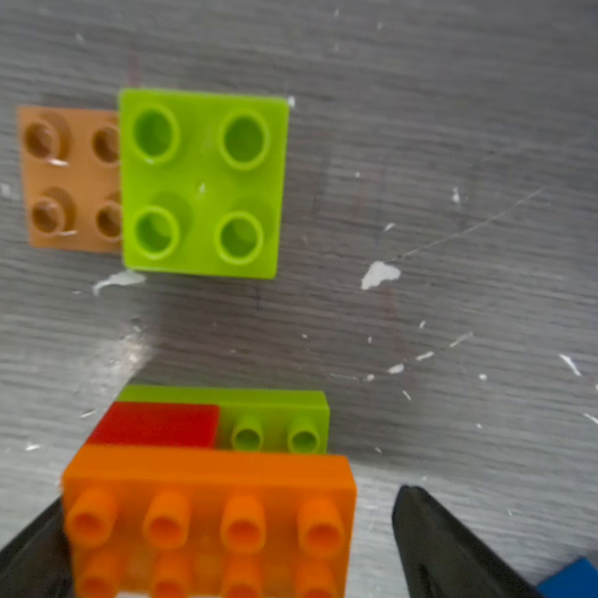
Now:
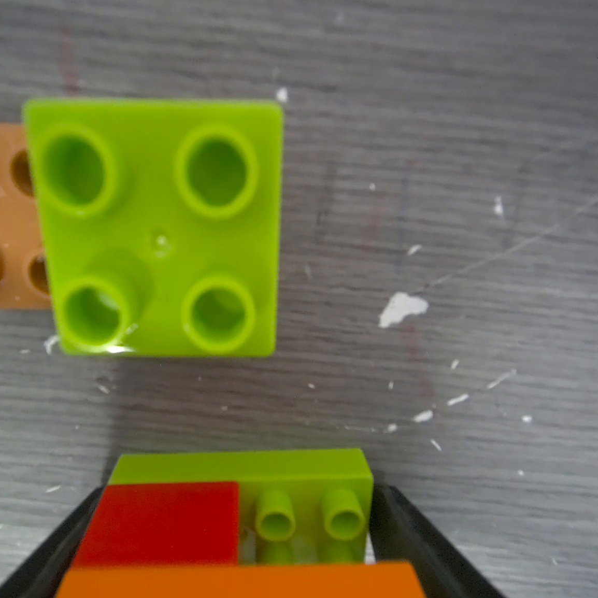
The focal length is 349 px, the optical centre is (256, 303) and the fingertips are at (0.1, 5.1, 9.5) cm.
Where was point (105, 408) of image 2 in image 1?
[136, 345]
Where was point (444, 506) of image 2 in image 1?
[414, 452]
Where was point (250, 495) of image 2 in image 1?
[229, 417]
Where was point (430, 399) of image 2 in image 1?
[402, 354]
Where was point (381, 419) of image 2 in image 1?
[361, 369]
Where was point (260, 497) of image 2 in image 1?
[237, 419]
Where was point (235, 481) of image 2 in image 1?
[217, 405]
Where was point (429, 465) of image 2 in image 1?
[401, 413]
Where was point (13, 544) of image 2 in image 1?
[47, 464]
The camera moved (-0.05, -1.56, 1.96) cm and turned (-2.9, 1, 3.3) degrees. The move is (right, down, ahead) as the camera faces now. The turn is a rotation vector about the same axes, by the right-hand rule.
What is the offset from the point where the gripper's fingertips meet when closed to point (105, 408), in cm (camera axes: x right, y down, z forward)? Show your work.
Match in image 1: (136, 345)
Lens distortion: small
With the camera's turn undone = (136, 345) rotated by (2.9, -1, -3.3) degrees = (132, 334)
Disparity in y = 334 − 408 = -74 px
Pixels from centre = 334 − 303 = 31 px
Depth = (focal length × move down − pixels from centre × move ahead) ÷ disparity = (349 × (-1.56) − 31 × 1.96) ÷ (-74) = (-544.44 − 60.76) ÷ (-74) = -605.2 ÷ (-74) = 8.2 cm
Right of the camera ≈ -3.5 cm
Down from the camera ≈ 2.3 cm
Offset = (right, down, depth) − fingertips = (-3.5, 2.3, 8.2) − (0.1, 5.1, 9.5) = (-3.6, -2.8, -1.3) cm
Is that point where the fingertips would close? no
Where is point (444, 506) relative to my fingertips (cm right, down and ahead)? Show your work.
Match in image 1: (414, 452)
Lens distortion: small
With the camera's turn undone = (414, 452) rotated by (2.9, -1, -3.3) degrees = (411, 422)
Disparity in y = 422 − 506 = -84 px
Pixels from centre = 422 − 303 = 119 px
Depth = (focal length × move down − pixels from centre × move ahead) ÷ disparity = (349 × (-1.56) − 119 × 1.96) ÷ (-84) = (-544.44 − 233.24) ÷ (-84) = -777.68 ÷ (-84) = 9.3 cm
Right of the camera ≈ 5.0 cm
Down from the camera ≈ 5.0 cm
Offset = (right, down, depth) − fingertips = (5.0, 5.0, 9.3) − (0.1, 5.1, 9.5) = (4.9, -0.1, -0.2) cm
Is that point where the fingertips would close? maybe
